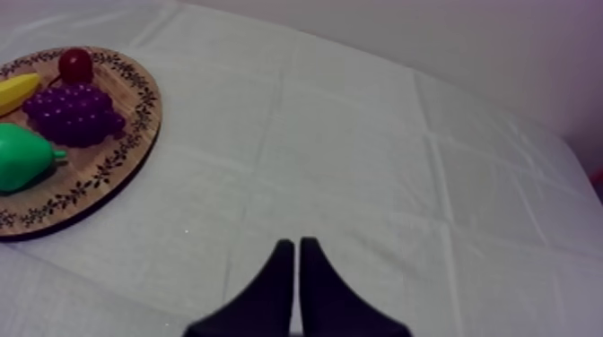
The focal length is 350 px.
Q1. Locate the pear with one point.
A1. 23,154

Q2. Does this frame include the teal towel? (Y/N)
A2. N

